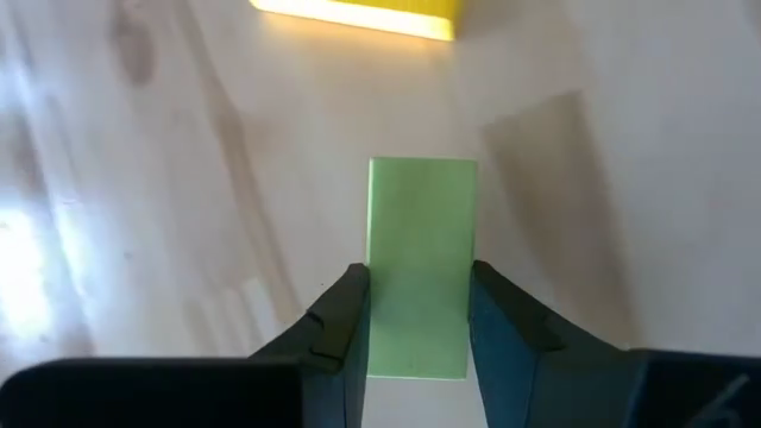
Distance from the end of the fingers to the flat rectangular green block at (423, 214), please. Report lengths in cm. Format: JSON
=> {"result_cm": 2.1}
